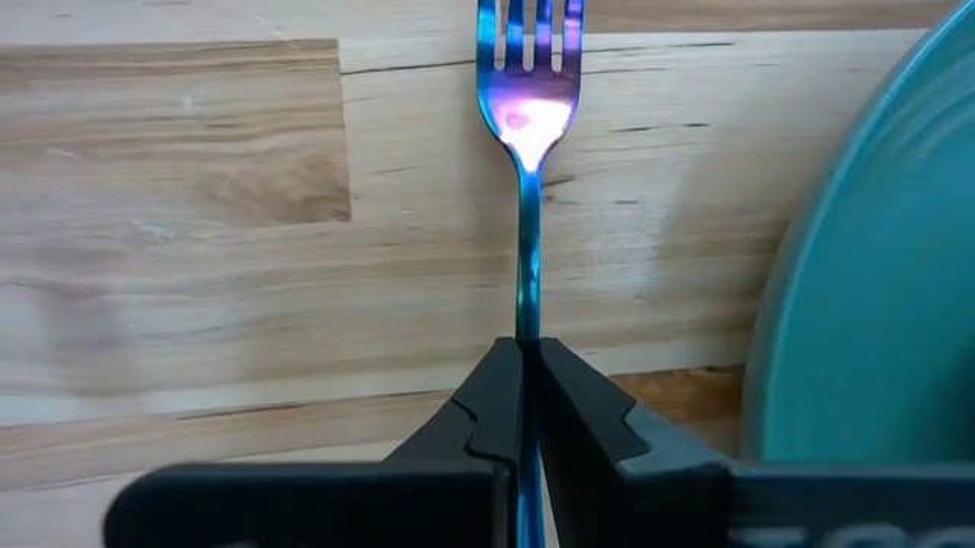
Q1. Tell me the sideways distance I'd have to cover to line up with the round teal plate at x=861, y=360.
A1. Right by 89 millimeters.

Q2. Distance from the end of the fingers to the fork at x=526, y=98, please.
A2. Approximately 60 millimeters.

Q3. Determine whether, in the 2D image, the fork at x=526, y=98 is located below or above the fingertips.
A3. Above.

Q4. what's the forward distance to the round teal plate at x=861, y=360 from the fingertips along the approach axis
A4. Approximately 19 millimeters.

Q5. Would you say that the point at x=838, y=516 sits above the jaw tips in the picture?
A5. No.

